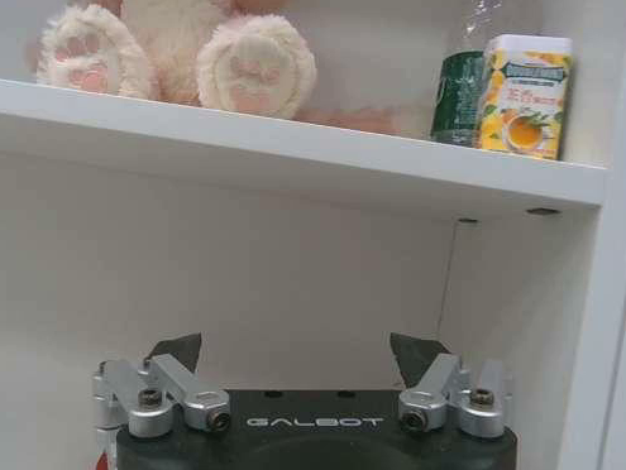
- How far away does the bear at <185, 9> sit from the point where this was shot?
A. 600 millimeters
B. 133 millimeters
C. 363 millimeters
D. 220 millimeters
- C. 363 millimeters
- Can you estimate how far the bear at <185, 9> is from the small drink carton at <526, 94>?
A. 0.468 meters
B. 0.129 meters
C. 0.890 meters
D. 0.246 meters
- D. 0.246 meters
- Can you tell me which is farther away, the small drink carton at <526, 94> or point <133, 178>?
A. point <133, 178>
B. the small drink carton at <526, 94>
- A. point <133, 178>
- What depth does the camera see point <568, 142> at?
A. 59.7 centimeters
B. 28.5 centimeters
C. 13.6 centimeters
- B. 28.5 centimeters
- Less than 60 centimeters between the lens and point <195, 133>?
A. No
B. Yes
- B. Yes
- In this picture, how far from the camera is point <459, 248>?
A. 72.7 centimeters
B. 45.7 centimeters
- B. 45.7 centimeters
